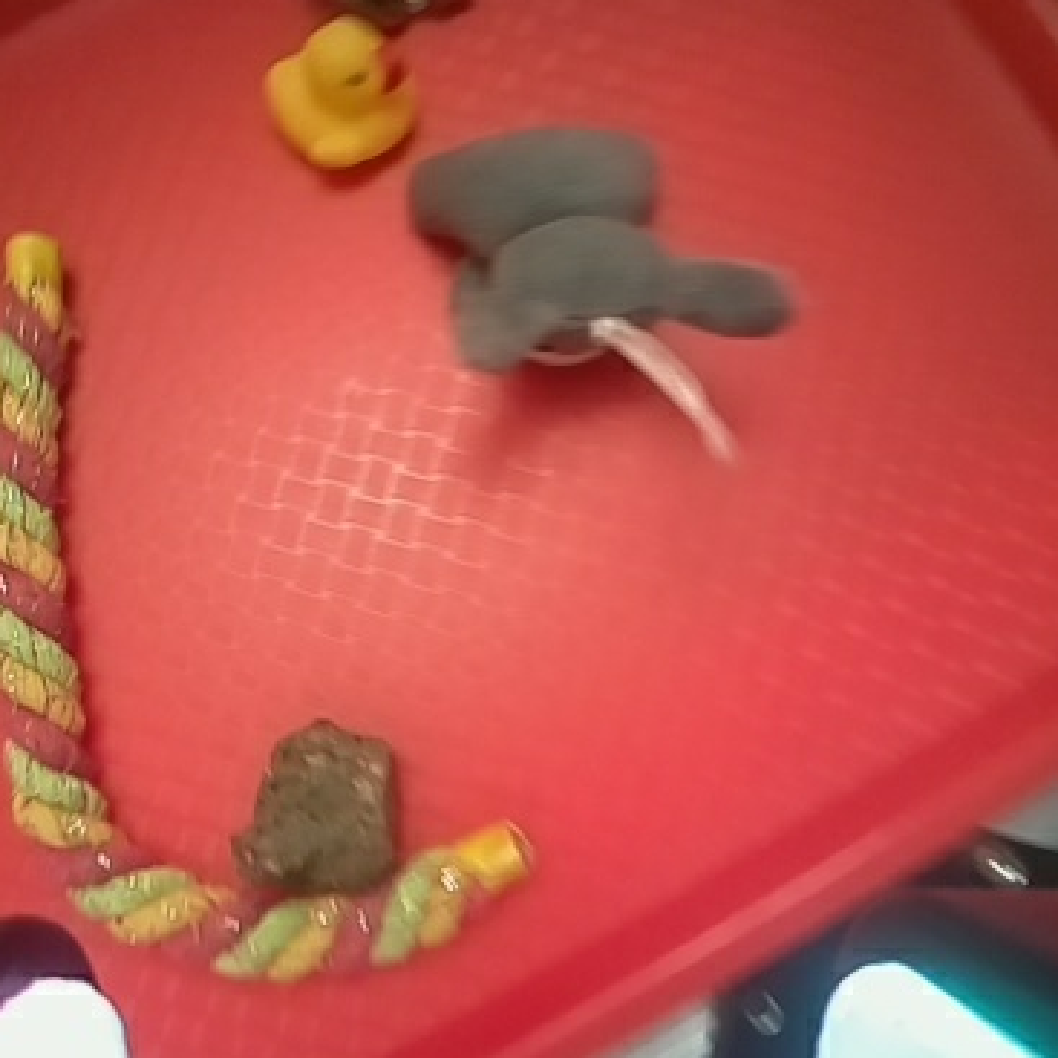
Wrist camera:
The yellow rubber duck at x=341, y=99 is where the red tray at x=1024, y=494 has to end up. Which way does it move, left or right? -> left
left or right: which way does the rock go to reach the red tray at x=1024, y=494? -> right
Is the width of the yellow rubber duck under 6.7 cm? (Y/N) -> Y.
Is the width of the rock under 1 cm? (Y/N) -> N.
